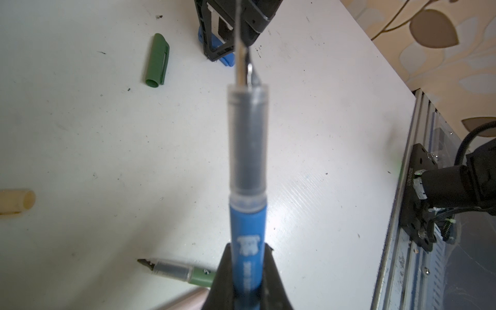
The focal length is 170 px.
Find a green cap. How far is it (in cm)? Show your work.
Location: (159, 55)
Edge pixels: (153, 87), (163, 36)
Size in the image = sqrt((163 - 153)^2 + (87 - 36)^2) = 52 px
Physical size ≈ 5.5 cm
Distance from the camera = focal length * physical size / size in the image = 170 * 5.5 / 52 = 18.0 cm
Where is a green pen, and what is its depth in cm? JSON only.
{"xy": [197, 276], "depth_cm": 14.4}
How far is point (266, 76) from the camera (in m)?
0.25
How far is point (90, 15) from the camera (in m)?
0.17
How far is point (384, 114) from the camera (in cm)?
36.0
